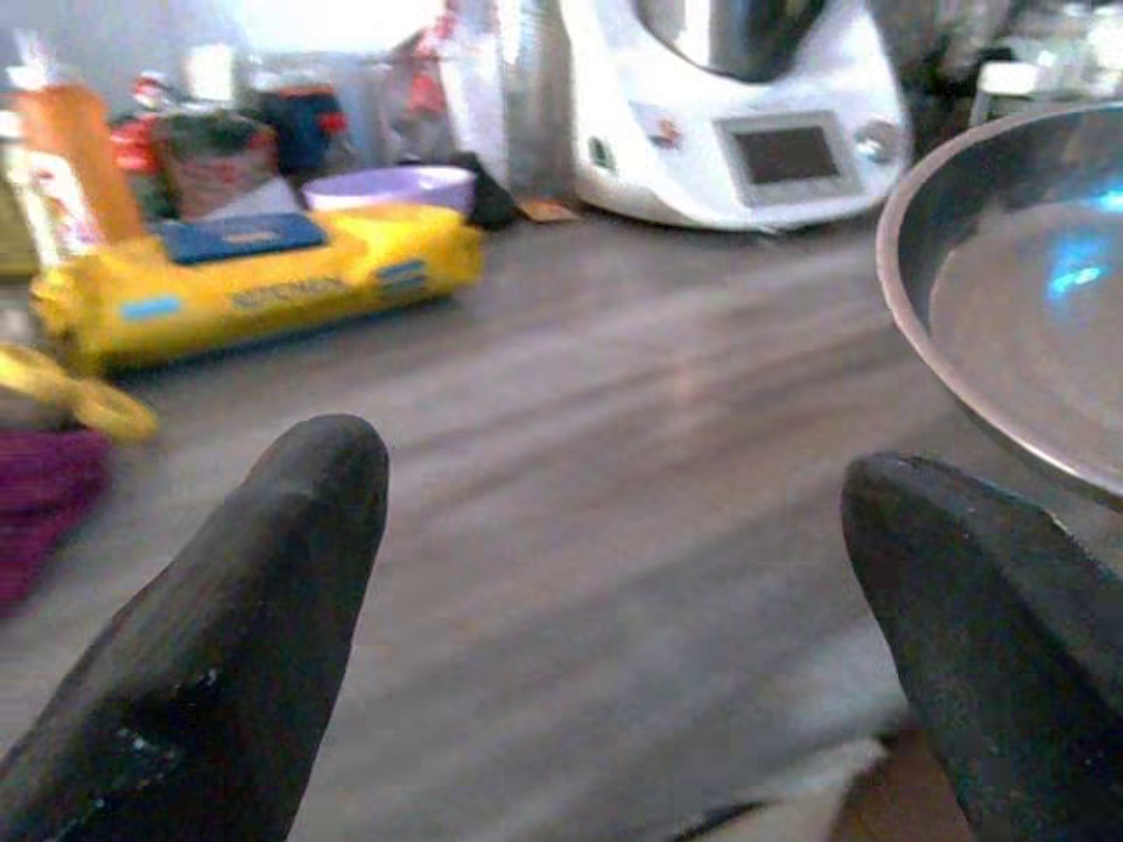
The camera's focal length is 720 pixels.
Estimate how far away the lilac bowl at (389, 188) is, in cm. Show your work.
True size ≈ 13.1 cm
Edges: (306, 185), (472, 191)
Apparent size = √((472 - 306)² + (191 - 185)²) = 166 px
Depth = focal length · true size / apparent size = 720 · 13.1 / 166 = 56.8 cm
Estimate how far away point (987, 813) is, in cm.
7.0
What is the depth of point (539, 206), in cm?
67.9
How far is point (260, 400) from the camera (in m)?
0.358
